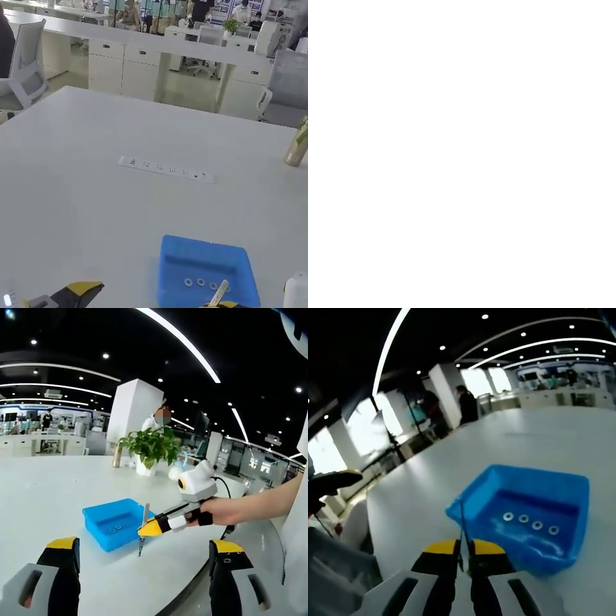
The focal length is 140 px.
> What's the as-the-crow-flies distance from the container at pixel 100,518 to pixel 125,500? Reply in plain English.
Around 3.9 inches, point to point.
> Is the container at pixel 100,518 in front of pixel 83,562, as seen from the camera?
No.
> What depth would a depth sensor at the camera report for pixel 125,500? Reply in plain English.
15.9 inches or so.
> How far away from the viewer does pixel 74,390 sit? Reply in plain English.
Around 156.8 inches.
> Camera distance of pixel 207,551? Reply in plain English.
Looks like 11.8 inches.
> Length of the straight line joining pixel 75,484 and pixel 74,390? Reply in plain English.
205.9 inches
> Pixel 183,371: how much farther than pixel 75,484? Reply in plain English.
75.7 inches, approximately.
